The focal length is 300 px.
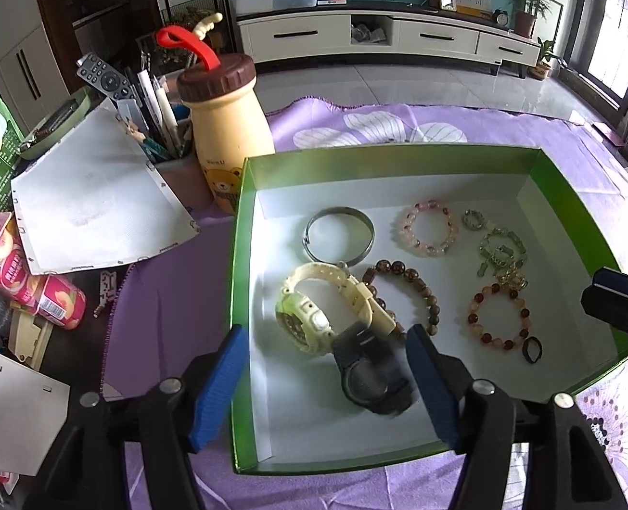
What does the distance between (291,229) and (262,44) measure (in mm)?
1532

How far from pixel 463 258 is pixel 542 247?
9.7 centimetres

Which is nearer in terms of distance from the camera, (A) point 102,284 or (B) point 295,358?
(B) point 295,358

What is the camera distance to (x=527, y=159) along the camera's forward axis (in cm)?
21.9

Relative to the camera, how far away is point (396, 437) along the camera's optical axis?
0.160 m

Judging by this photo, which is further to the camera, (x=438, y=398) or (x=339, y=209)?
(x=339, y=209)

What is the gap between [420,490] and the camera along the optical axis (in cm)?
13.7

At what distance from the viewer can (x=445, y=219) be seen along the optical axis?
0.253m

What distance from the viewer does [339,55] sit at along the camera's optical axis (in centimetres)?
141.9

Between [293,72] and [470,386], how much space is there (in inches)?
70.01

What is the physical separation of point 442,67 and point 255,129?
6.218 ft

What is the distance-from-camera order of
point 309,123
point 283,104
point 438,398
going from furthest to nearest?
point 283,104
point 309,123
point 438,398

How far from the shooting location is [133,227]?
20.6 cm

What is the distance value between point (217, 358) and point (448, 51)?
6.563 feet

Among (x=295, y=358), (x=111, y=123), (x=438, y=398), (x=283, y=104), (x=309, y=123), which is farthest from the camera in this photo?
(x=283, y=104)

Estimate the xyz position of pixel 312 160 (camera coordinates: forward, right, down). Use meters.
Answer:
(0.217, -0.002, -0.071)

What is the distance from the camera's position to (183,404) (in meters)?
0.070

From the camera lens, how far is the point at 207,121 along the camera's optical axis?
19.8 centimetres

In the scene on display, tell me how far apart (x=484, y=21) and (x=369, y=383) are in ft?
7.148

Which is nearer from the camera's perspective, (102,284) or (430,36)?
(102,284)

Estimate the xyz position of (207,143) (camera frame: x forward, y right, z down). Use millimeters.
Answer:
(214, -86, -88)

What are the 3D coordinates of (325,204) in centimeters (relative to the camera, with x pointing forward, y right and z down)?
(25.7, 1.0, -4.4)

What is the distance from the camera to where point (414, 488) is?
5.45 inches
